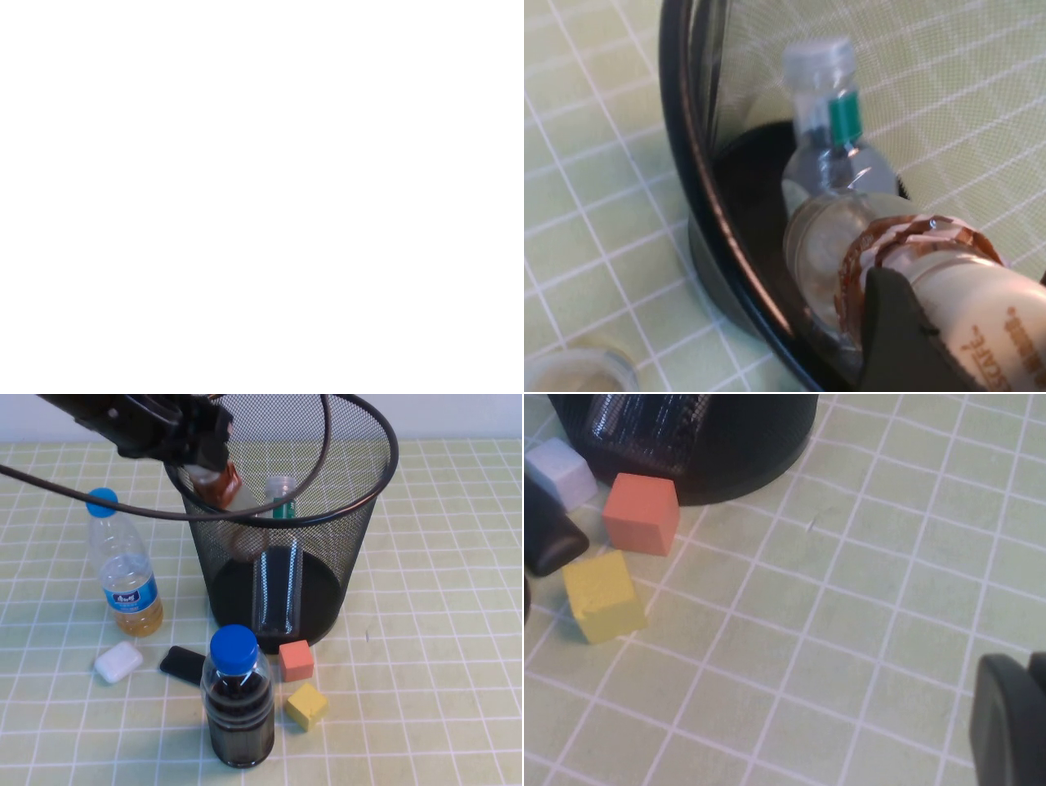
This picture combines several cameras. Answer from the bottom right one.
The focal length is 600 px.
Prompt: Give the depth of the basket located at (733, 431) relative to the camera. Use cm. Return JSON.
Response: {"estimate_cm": 39.9}

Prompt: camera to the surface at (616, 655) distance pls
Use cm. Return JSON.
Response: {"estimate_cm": 35.1}

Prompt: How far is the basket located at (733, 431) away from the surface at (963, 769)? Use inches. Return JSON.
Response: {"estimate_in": 9.9}

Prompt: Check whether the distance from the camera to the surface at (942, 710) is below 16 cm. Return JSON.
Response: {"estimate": false}

